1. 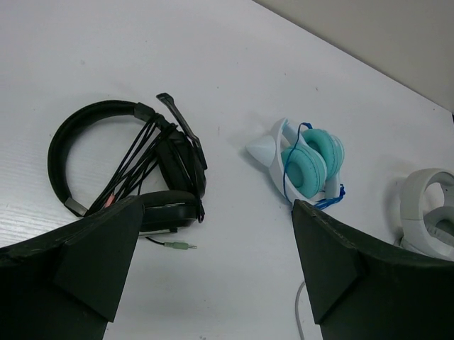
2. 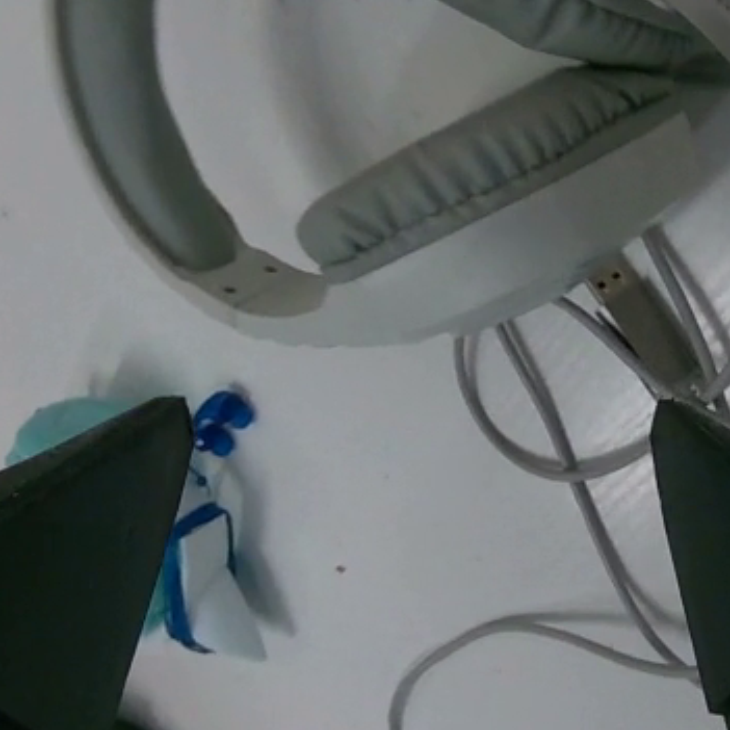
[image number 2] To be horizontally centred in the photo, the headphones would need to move left.
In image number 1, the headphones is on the right.
